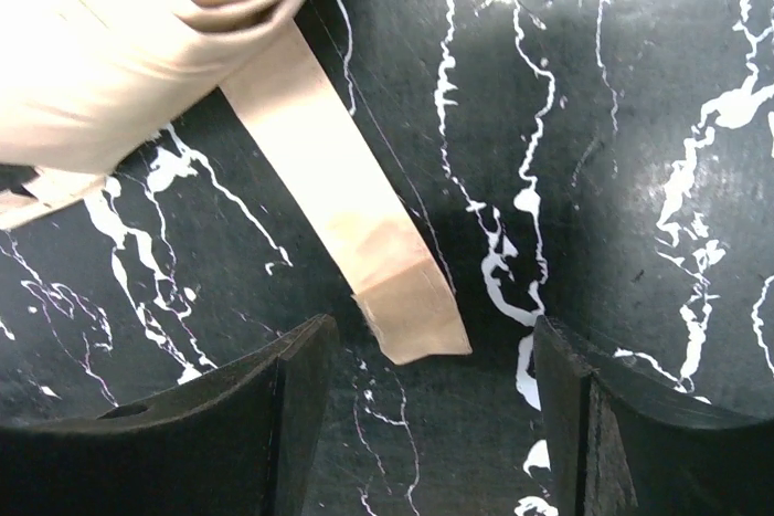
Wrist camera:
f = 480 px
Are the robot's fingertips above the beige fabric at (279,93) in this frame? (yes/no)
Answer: No.
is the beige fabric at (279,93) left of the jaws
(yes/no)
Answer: Yes.
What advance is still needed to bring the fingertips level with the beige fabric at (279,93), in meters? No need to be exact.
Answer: 0.04 m.
